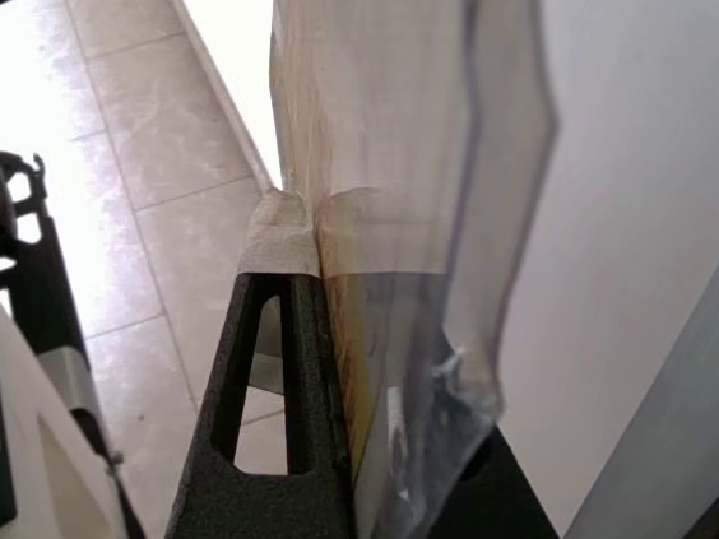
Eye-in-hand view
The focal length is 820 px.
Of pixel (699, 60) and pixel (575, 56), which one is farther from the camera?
Pixel (575, 56)
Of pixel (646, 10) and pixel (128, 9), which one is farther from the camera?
Pixel (128, 9)
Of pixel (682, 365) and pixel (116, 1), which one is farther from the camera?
Pixel (116, 1)
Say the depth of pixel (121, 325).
165.9 cm
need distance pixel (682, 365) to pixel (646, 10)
37.4 cm
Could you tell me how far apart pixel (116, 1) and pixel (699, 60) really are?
202.8 cm
